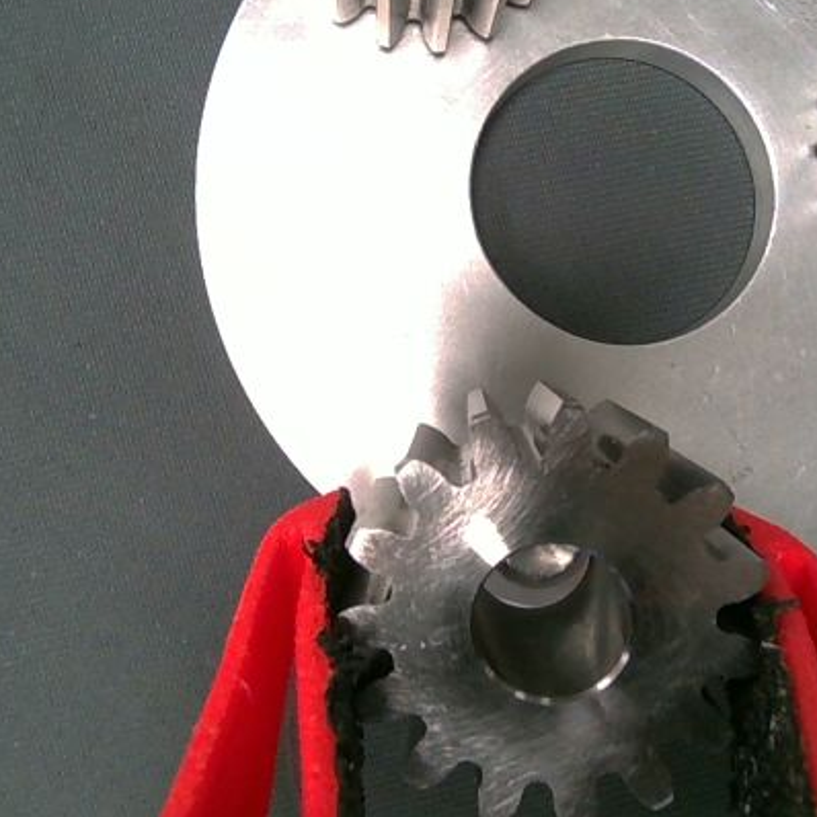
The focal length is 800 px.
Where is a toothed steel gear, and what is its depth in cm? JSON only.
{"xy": [553, 563], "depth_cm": 8.6}
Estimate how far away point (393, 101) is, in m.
0.13
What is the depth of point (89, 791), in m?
0.12
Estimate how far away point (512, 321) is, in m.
0.13
